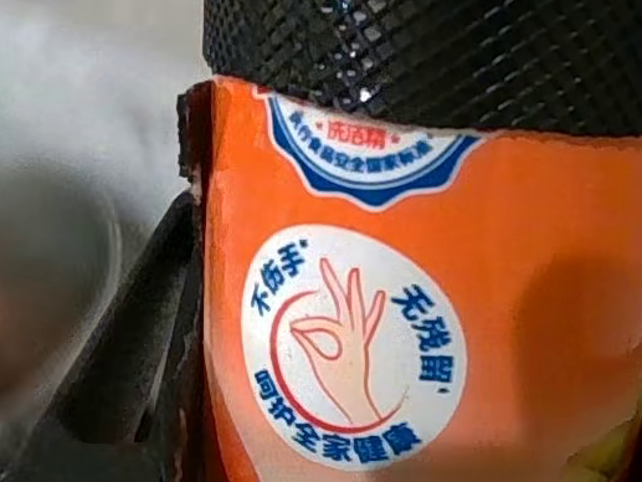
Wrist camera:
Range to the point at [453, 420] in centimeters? About 8.0cm.
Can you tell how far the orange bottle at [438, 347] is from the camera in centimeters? About 7.8cm.
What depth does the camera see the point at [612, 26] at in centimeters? About 7.0cm.
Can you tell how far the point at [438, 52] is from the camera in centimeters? About 6.9cm.
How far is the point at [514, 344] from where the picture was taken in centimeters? About 7.8cm.
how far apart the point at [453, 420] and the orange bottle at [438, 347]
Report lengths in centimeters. About 0.8cm.
